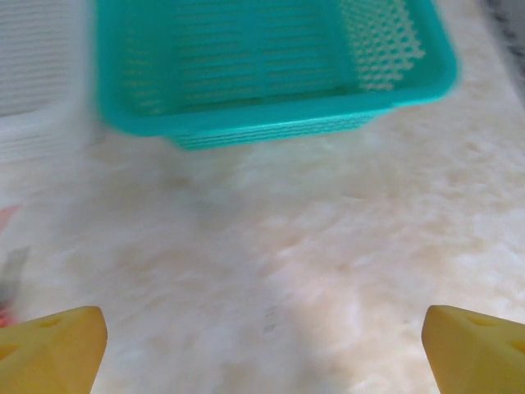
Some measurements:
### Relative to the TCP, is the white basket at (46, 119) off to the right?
No

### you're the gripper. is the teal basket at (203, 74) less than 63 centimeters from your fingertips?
Yes

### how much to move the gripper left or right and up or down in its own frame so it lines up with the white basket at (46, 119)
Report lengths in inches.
Left: 5.5 inches, then up: 1.2 inches

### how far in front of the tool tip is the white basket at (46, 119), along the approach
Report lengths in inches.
Around 5.5 inches

